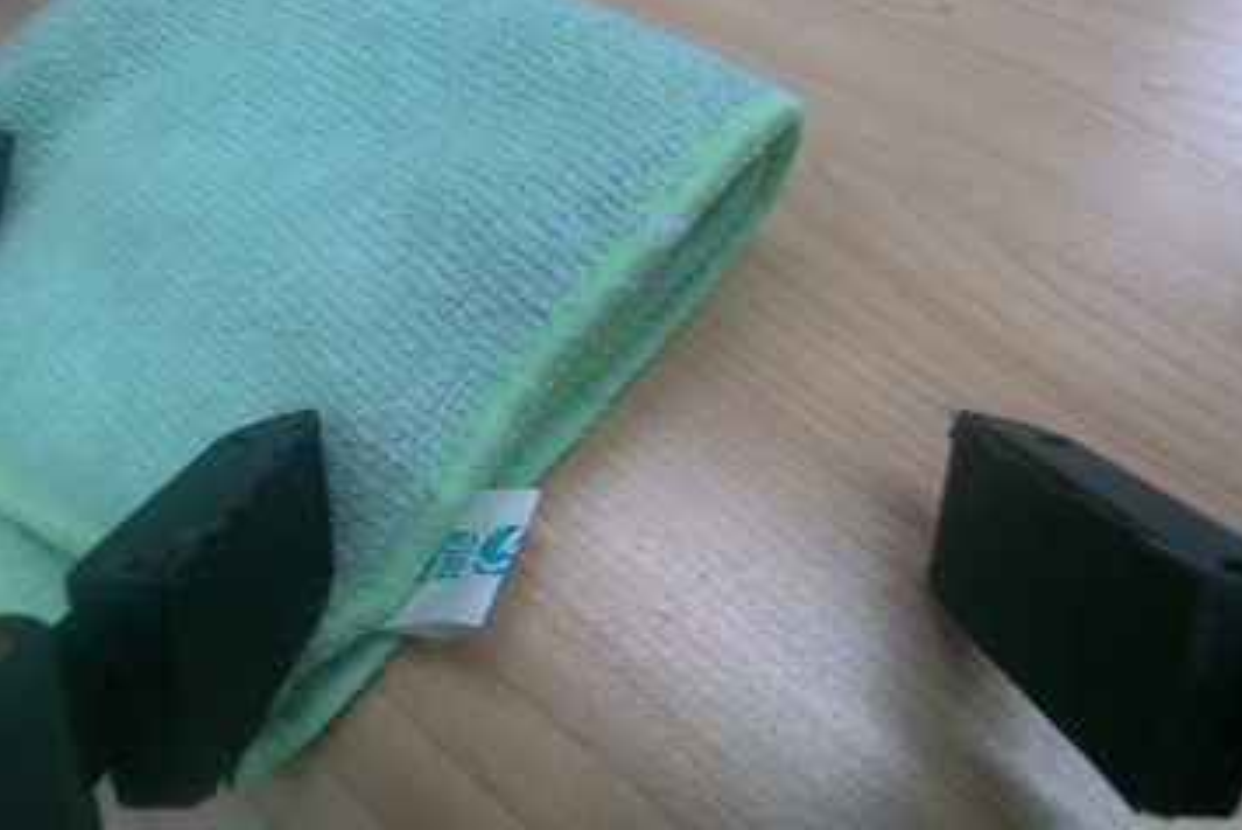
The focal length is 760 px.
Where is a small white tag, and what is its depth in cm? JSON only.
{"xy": [439, 614], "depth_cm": 9.0}
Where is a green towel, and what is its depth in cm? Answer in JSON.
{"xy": [383, 208], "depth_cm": 9.7}
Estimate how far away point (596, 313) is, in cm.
8.7
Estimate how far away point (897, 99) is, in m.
0.140
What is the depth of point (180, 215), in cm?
10.6
